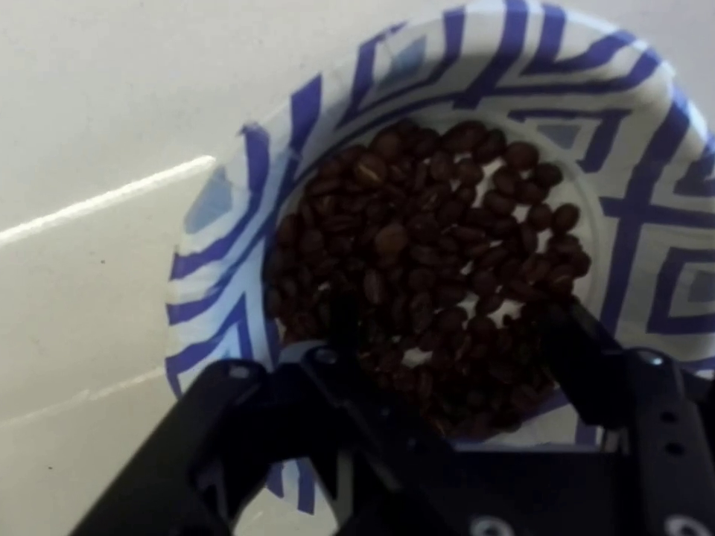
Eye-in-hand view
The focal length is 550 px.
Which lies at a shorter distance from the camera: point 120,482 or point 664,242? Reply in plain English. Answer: Point 120,482 is the nearer one.
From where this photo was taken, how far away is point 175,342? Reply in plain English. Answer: It's roughly 13.0 centimeters from the lens.
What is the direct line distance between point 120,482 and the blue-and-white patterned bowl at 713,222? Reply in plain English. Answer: Roughly 14.3 centimeters.
